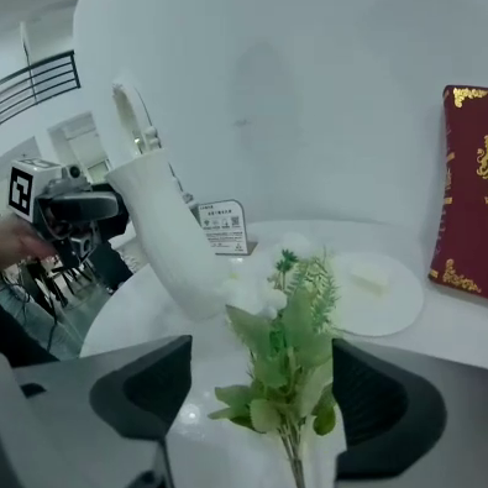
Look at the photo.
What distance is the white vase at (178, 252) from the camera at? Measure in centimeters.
Roughly 21.9 centimeters.

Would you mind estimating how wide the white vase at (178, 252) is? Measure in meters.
0.077 meters, roughly.

